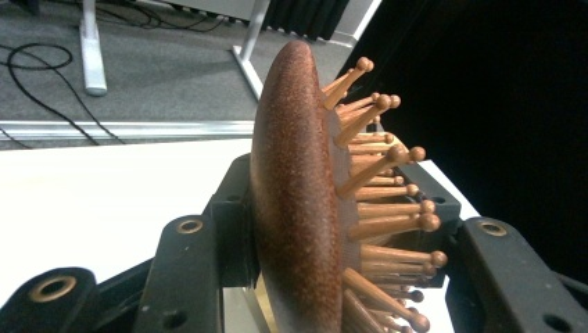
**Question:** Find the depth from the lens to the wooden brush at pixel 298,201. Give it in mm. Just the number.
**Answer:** 65

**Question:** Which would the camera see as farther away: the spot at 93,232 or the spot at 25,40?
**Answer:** spot at 25,40

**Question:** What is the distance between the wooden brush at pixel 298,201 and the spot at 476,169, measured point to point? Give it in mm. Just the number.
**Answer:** 1296

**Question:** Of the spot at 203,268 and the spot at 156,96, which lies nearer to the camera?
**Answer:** spot at 203,268

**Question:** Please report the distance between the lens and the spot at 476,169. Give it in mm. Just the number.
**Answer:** 1154

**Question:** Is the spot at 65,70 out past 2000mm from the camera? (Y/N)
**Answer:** N

